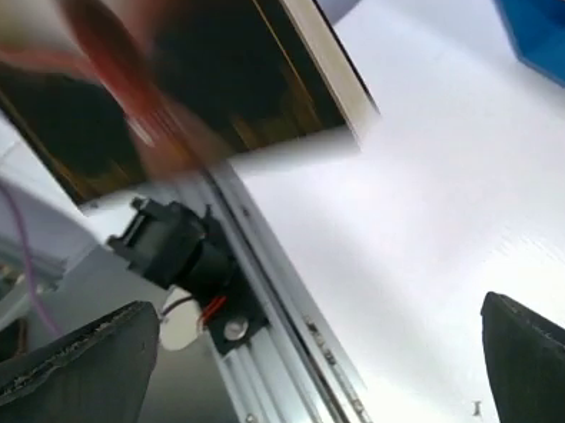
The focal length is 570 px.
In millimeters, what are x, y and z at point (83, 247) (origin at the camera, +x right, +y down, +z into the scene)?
(-305, 57, 902)

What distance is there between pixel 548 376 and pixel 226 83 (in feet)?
0.402

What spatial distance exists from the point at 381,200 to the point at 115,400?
0.502 metres

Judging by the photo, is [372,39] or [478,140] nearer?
[478,140]

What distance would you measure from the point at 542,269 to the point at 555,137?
0.137m

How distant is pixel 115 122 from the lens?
0.210 metres

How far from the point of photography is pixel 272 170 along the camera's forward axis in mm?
731

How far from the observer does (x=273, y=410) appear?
1.800 feet

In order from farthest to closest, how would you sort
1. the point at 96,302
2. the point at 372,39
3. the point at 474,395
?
1. the point at 96,302
2. the point at 372,39
3. the point at 474,395

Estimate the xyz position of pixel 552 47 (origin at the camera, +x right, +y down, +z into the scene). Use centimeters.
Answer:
(27.4, -16.7, 55.5)

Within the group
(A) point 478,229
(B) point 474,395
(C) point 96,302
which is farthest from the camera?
(C) point 96,302

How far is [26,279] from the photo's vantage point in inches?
35.46

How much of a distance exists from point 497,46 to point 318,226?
0.283 meters

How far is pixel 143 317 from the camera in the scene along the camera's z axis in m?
0.142

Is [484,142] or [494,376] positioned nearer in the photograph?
[494,376]

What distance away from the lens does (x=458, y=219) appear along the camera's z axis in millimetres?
534

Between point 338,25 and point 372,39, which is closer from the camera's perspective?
point 372,39

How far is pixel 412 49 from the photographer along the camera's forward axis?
693mm

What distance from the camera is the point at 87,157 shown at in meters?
0.230

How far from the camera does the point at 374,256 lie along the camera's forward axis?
570 millimetres

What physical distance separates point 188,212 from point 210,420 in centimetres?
22.2

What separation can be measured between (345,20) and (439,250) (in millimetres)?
417

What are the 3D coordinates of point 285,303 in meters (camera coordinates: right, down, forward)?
(0.004, 0.100, 0.609)
